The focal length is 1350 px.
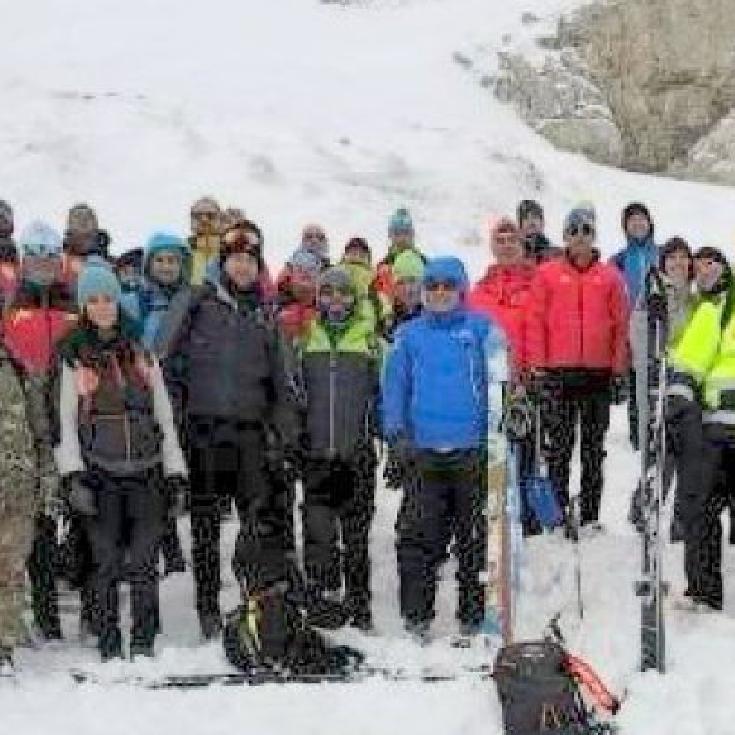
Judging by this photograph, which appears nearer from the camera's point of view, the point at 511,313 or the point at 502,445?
the point at 502,445

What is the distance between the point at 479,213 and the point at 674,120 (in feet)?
36.1

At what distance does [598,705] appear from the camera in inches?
266

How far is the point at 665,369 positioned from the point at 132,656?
3.67m

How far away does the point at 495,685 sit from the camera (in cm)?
673

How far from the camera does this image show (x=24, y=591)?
25.9 feet

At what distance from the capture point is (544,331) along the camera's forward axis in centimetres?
953

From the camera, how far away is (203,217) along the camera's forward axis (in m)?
11.2

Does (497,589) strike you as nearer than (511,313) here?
Yes

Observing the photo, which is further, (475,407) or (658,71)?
(658,71)

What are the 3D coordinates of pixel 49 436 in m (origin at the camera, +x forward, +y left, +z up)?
(8.23, 1.91, -0.42)

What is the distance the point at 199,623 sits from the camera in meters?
8.61

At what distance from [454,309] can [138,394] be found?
6.63 feet

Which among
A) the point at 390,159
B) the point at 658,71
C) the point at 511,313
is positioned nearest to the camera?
the point at 511,313

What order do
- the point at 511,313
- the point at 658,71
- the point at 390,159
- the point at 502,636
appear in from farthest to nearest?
the point at 658,71
the point at 390,159
the point at 511,313
the point at 502,636

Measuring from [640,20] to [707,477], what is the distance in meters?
29.3

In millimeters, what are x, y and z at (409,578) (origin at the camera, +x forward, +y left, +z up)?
(8416, -261, -1326)

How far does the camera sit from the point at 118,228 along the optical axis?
2222 centimetres

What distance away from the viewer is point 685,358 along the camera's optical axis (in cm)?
830

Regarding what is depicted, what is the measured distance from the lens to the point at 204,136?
26492 mm

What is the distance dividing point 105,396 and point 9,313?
1.52m

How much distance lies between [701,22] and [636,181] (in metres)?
7.34

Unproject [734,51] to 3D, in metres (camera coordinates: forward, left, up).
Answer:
(35.57, -9.72, 8.37)
